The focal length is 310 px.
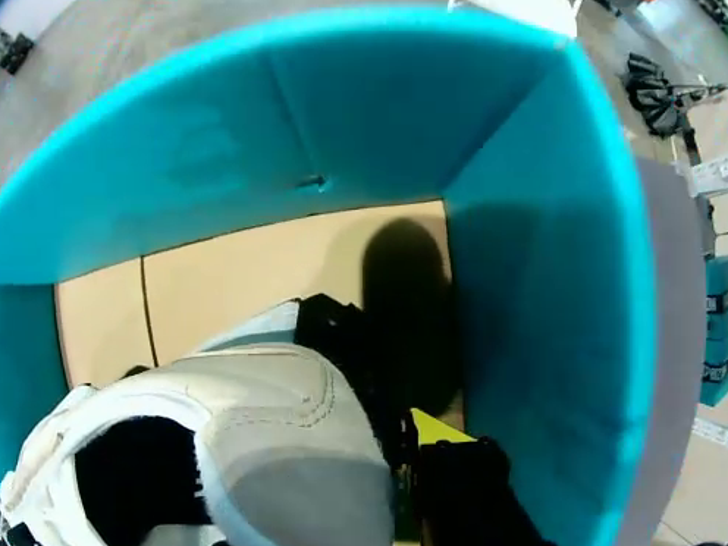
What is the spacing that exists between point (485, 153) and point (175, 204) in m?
0.132

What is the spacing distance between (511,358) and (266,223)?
151 mm

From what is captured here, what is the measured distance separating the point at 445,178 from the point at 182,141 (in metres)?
0.117

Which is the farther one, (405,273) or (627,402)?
(405,273)

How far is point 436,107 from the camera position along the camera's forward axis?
0.080 meters

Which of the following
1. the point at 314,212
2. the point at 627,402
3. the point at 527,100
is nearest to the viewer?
the point at 627,402

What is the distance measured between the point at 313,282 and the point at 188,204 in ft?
0.280

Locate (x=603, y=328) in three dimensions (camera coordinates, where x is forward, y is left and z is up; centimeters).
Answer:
(5.5, -5.5, -1.2)

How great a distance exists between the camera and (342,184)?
0.448ft

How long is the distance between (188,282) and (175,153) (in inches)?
4.92

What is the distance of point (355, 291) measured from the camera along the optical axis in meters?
0.179

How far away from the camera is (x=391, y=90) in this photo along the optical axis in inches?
2.77

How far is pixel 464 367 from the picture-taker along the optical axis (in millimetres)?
172

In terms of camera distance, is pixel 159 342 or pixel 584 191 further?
pixel 159 342

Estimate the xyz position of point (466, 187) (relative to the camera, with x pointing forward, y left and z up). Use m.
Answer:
(0.136, -0.047, 0.041)

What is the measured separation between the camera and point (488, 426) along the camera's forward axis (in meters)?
0.136

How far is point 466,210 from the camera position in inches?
5.59

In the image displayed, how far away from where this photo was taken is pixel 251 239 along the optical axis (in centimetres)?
18.2

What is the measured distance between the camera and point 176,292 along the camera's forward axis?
181 mm

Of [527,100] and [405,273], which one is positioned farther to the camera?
[405,273]

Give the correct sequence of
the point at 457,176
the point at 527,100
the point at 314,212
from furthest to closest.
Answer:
the point at 314,212
the point at 457,176
the point at 527,100

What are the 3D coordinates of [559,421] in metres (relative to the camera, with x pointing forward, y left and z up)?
(0.073, -0.060, -0.045)

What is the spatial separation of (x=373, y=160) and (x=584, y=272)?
86 millimetres
